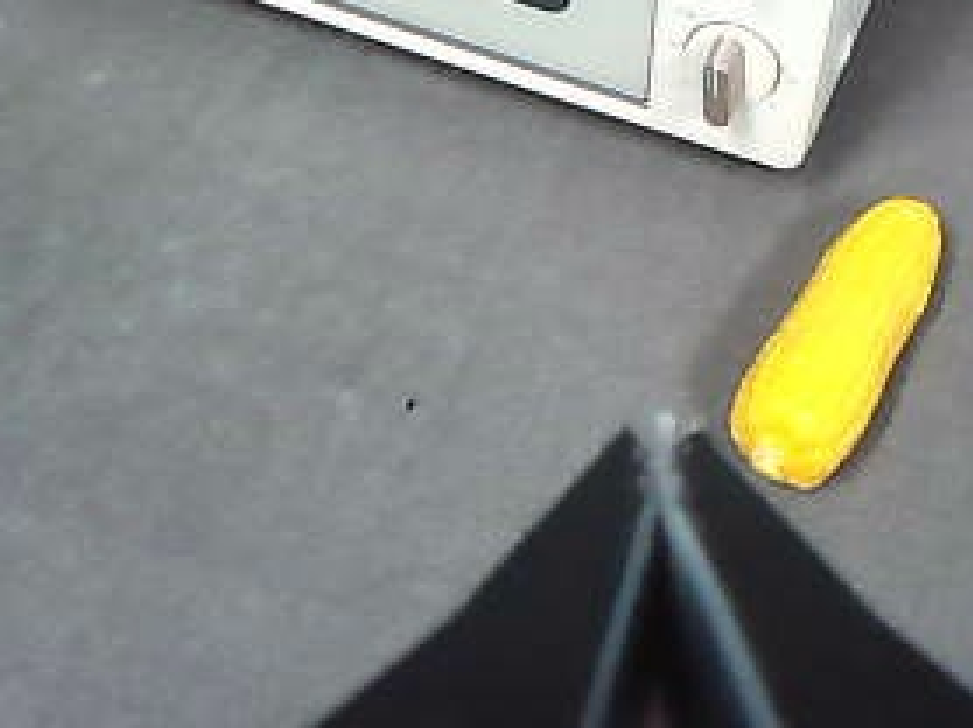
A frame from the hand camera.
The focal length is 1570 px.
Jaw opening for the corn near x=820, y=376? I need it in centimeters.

The corn near x=820, y=376: about 3.9 cm.

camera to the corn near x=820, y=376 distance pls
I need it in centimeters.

I'd say 53.7 cm.

